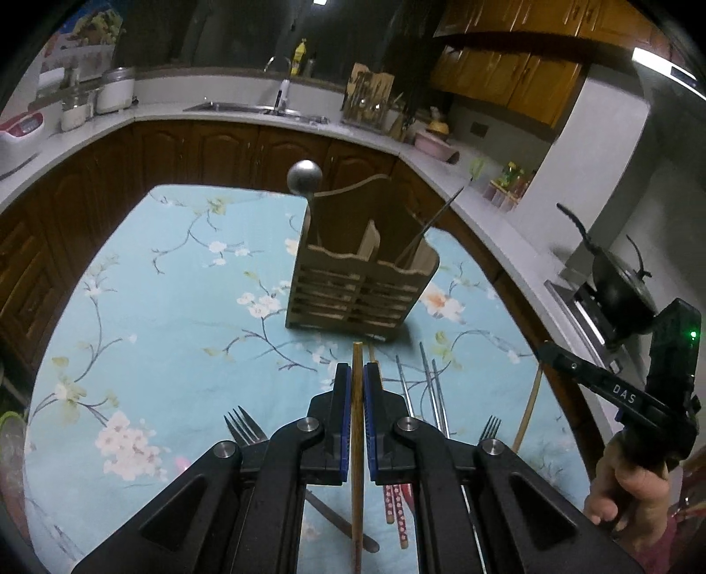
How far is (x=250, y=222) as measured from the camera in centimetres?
44.8

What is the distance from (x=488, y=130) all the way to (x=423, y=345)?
5.469ft

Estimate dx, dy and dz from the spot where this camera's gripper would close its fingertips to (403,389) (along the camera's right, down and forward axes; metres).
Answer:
(0.056, 0.069, 0.184)

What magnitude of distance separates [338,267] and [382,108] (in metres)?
1.62

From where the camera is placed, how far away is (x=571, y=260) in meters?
0.71

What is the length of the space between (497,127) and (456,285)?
1.43 m

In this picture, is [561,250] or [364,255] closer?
[364,255]

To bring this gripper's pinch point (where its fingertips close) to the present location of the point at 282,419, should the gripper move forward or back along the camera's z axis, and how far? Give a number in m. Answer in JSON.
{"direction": "forward", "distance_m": 0.110}

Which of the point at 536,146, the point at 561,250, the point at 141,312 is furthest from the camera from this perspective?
the point at 536,146

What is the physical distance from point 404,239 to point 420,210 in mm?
826

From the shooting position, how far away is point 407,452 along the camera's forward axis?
0.217 feet

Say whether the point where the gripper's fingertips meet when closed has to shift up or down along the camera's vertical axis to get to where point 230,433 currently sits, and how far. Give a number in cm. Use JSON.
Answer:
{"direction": "down", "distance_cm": 8.6}

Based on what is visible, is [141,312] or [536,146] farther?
[536,146]

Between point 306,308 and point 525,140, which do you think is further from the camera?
point 525,140

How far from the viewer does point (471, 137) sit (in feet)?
4.83

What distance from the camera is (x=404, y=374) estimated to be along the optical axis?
331mm

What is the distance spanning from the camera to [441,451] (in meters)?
0.06

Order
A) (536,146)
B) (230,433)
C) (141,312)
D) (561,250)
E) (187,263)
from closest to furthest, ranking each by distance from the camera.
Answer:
(230,433) < (141,312) < (187,263) < (561,250) < (536,146)

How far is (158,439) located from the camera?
0.578 ft

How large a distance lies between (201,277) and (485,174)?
1316mm

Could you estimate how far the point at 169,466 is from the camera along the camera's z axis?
0.16 m

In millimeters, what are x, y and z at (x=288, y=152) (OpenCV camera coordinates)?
(-336, -733, 1153)

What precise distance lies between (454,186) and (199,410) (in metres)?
1.18

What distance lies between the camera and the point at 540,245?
833 millimetres

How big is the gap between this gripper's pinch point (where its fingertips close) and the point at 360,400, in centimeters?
2.3

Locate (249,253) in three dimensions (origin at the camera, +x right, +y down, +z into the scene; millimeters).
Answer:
(-166, -77, 392)

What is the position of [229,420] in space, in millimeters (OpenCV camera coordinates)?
(-121, 110, 220)
